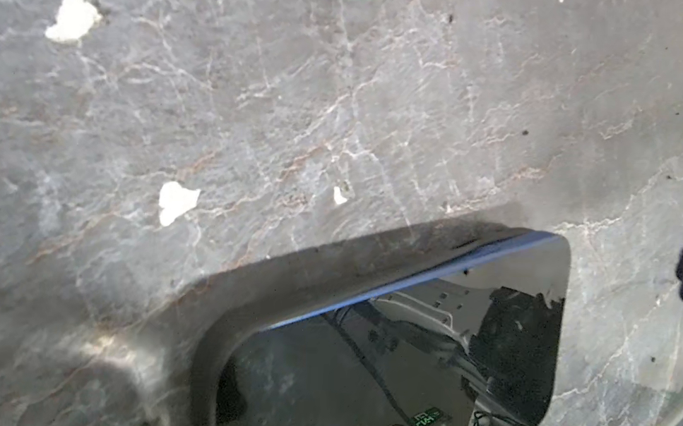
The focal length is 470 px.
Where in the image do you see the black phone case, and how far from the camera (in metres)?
(203,401), 0.101 metres

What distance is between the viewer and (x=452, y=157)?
0.170 m

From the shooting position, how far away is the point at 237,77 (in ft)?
0.351

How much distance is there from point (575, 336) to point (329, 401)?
164 mm

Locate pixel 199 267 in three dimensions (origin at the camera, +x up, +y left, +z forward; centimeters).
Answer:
(-1.2, 3.3, 10.6)

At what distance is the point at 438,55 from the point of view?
0.521ft

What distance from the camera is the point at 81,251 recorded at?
0.282 feet

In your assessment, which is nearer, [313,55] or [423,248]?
[313,55]

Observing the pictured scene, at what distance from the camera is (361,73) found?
0.444 ft

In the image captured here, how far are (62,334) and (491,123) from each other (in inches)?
6.05

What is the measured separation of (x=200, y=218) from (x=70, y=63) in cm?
4.2

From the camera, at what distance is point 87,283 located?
0.287ft

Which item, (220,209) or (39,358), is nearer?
(39,358)

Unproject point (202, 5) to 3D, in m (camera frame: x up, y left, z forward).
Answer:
(0.043, 0.031, 0.098)

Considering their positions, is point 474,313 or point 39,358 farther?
point 474,313

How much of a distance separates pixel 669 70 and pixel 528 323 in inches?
7.57

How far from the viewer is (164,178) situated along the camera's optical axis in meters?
0.097

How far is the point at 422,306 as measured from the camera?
0.471 feet
